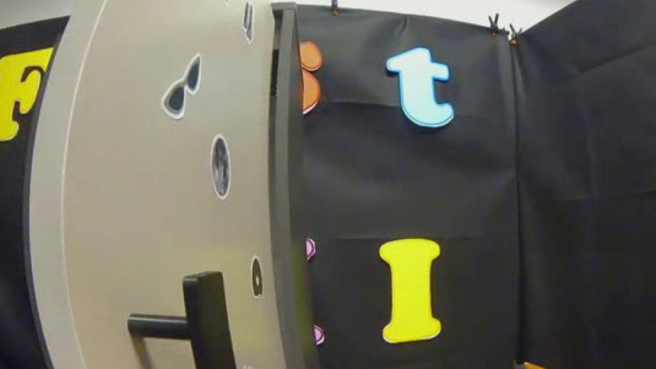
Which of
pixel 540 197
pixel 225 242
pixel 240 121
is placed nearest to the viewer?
pixel 225 242

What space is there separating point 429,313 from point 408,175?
435 mm

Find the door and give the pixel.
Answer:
(150,207)

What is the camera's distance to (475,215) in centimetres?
105.0

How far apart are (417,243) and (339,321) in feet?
1.040

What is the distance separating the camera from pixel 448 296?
1.013 metres

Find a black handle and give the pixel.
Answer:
(201, 337)

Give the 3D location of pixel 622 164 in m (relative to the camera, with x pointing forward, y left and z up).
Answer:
(0.715, -0.666, 0.057)

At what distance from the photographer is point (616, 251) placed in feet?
2.363

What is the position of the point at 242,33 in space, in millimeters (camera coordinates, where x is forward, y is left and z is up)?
(354, 90, 165)

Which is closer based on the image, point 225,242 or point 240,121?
point 225,242

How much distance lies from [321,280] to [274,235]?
562mm

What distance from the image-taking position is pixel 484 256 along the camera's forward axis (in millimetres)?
1040

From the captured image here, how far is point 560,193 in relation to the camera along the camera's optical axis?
913 millimetres

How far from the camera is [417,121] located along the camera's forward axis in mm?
1044

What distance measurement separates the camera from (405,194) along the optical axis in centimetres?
102.9

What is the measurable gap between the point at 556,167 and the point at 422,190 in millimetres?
382

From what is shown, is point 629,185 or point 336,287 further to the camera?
point 336,287

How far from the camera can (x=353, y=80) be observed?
1.038 metres
